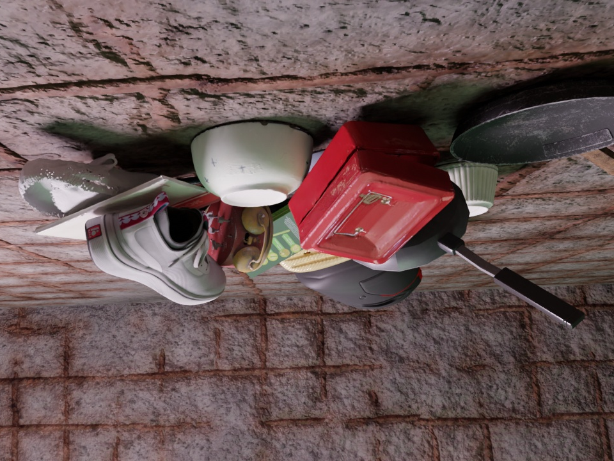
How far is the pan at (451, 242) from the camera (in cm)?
74.0
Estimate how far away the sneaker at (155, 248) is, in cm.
79.2
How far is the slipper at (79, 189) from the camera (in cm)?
76.7
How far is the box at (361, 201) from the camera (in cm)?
69.6
